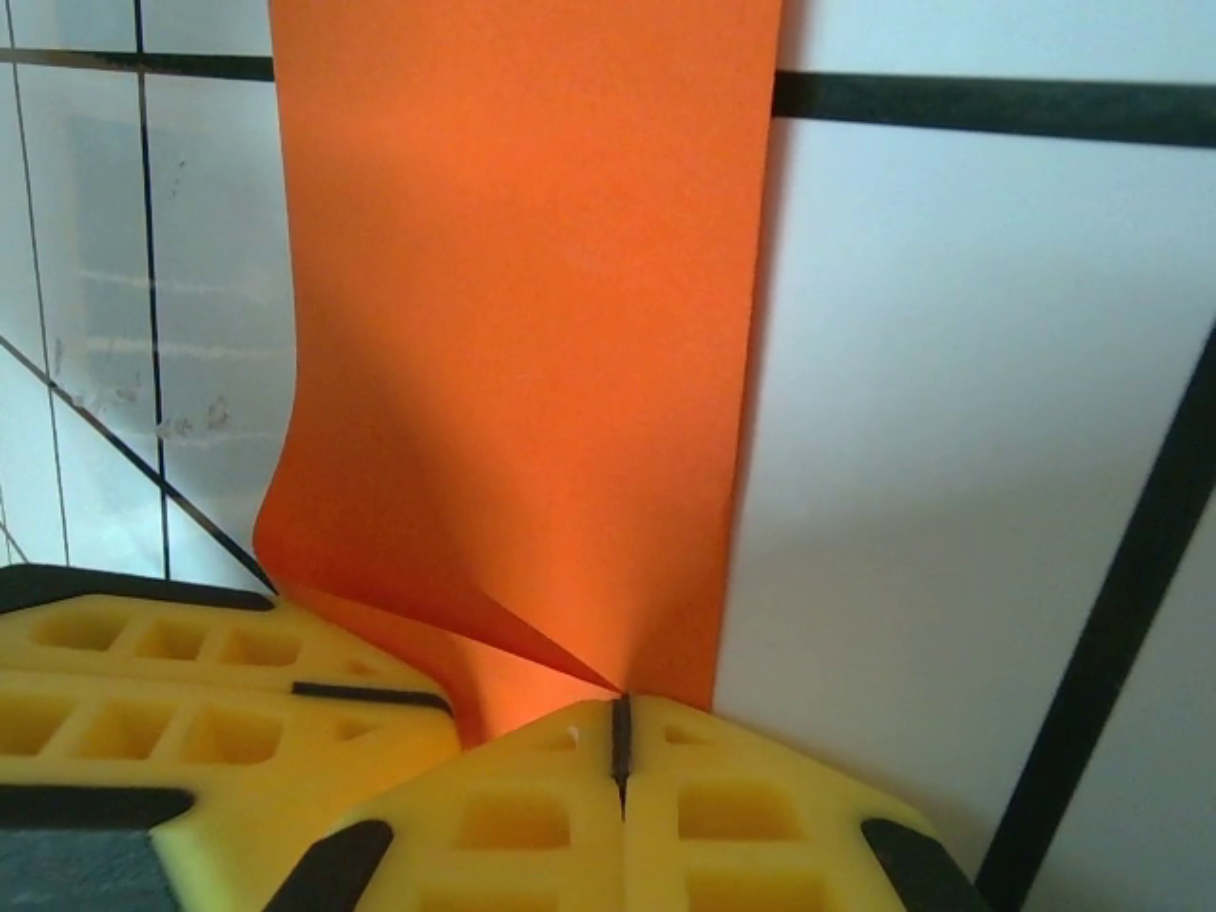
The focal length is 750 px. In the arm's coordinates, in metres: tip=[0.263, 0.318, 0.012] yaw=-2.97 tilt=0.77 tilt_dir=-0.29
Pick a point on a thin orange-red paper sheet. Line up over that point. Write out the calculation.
Thin orange-red paper sheet: pixel (525, 179)
Going straight down, the gripper lands at: (636, 733)
Gap right in the image ≈ -0.014 m
Gap up in the image ≈ 0.068 m
Image right, in the arm's axes = (cos(yaw), sin(yaw)) = (cos(-2.97), sin(-2.97)) = (-0.985, -0.171)
Image up, in the arm's axes = (-sin(yaw), cos(yaw)) = (0.171, -0.985)
Move = gap right × image right + gap up × image up = -0.014 × (-0.985, -0.171) + 0.068 × (0.171, -0.985) = (0.025, -0.065) m
New position = tip + move = (0.263, 0.318) + (0.025, -0.065) = (0.288, 0.253) m
Length of the move = √(0.025² + (-0.065)²) = 0.070 m
Already lined up (within 0.02 m)? 0.070 ≥ 0.02, so no
